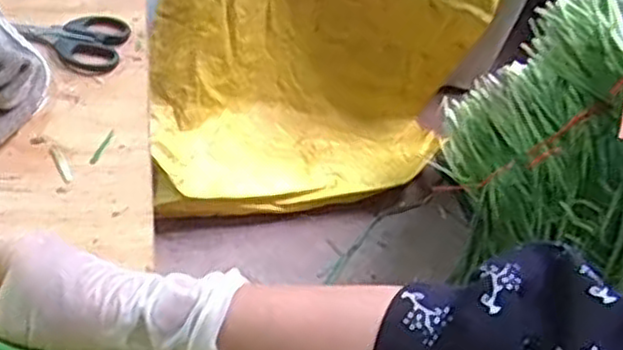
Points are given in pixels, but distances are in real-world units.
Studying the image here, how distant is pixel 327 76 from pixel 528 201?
386 mm

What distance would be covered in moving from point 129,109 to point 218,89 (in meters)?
0.578

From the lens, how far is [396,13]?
116.8 cm

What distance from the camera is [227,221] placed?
113.2 cm

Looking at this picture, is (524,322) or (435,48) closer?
(524,322)

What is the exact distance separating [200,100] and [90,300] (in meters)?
0.765

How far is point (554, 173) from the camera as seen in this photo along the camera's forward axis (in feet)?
3.205

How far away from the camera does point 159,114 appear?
105.6cm

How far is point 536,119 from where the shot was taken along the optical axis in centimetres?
101.6

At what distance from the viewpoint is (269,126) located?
3.896ft

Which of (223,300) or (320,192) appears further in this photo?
(320,192)

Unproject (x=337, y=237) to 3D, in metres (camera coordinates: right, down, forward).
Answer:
(0.037, 0.097, 1.169)

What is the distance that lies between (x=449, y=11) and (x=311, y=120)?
275 mm

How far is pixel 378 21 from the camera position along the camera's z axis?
118.3 centimetres

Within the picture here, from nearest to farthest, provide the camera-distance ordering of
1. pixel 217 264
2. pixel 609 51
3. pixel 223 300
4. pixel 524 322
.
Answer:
pixel 524 322, pixel 223 300, pixel 609 51, pixel 217 264

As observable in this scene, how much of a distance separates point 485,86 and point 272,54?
1.043 ft

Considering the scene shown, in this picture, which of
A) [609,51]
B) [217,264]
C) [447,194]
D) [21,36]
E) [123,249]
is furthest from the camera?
[447,194]

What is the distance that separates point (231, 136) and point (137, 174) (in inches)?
24.82

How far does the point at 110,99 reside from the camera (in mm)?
548

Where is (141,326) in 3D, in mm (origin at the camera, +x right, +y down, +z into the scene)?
(-81, 72, 347)

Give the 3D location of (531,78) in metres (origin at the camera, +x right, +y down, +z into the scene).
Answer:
(0.282, -0.124, 1.027)

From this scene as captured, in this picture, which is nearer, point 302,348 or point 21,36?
point 302,348

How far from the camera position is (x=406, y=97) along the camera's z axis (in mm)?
1321
